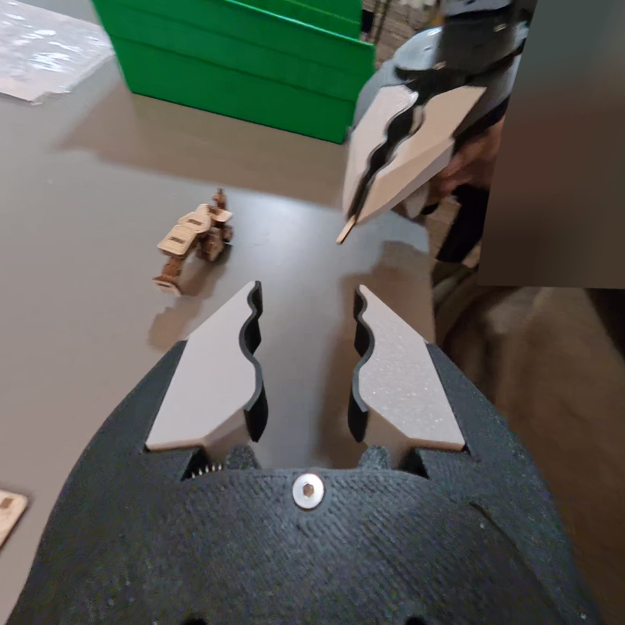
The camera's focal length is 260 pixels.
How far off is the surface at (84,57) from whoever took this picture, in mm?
325 mm.

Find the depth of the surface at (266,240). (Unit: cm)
Close to 24.1 cm.

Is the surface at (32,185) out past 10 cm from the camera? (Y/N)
Y.

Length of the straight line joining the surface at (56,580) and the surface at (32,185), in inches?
Straight line: 11.7 in.

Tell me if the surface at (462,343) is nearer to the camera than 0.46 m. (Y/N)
Y.

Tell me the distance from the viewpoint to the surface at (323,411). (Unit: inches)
Roughly 6.9 in.

